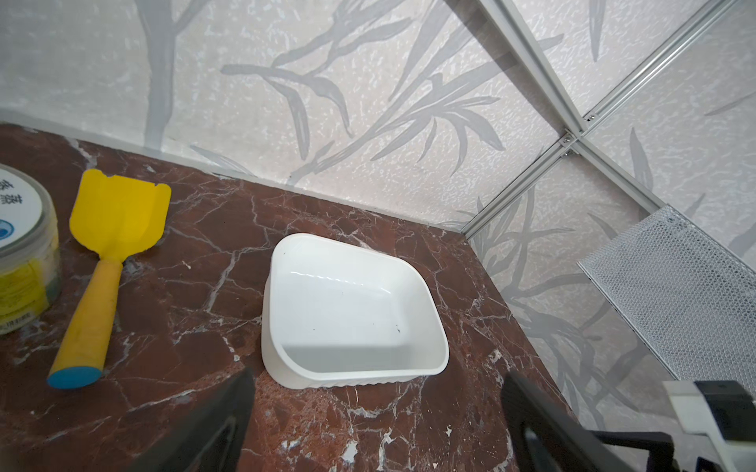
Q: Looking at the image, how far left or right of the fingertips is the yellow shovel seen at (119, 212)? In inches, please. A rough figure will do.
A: Estimate: 10 inches left.
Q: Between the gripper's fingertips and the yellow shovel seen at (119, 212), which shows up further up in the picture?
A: The yellow shovel seen at (119, 212) is further up in the picture.
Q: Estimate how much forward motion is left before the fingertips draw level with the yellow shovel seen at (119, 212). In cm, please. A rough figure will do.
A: 19 centimeters from the fingertips.
